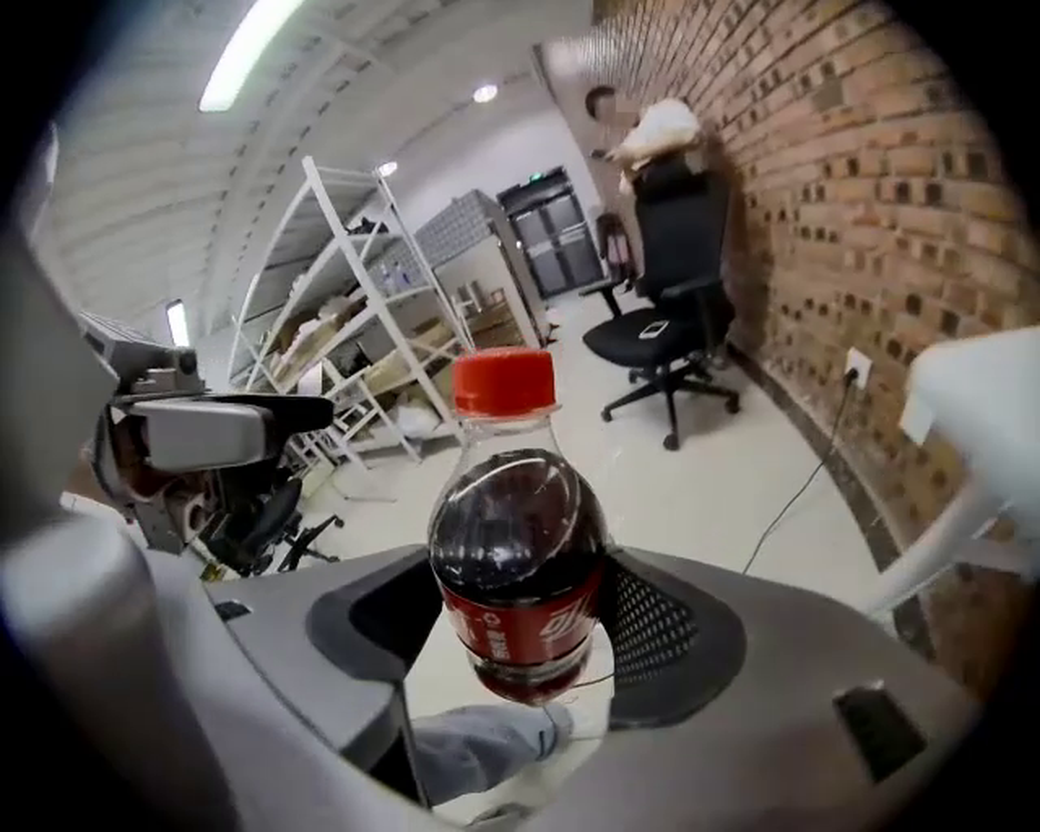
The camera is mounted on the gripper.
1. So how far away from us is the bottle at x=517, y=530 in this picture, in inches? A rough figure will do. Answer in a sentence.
In this image, the depth of the bottle at x=517, y=530 is roughly 3 inches.
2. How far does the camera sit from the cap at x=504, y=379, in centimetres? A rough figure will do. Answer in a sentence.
The cap at x=504, y=379 is at a depth of 7 centimetres.
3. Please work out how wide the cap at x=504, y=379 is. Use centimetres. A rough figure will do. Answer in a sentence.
For the cap at x=504, y=379, the width is 2 centimetres.
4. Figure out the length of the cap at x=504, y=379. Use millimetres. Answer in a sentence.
At full length, the cap at x=504, y=379 measures close to 33 millimetres.
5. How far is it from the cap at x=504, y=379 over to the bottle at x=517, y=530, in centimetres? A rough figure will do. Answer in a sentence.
In the real scene, the cap at x=504, y=379 and the bottle at x=517, y=530 are separated by 5 centimetres, point to point.
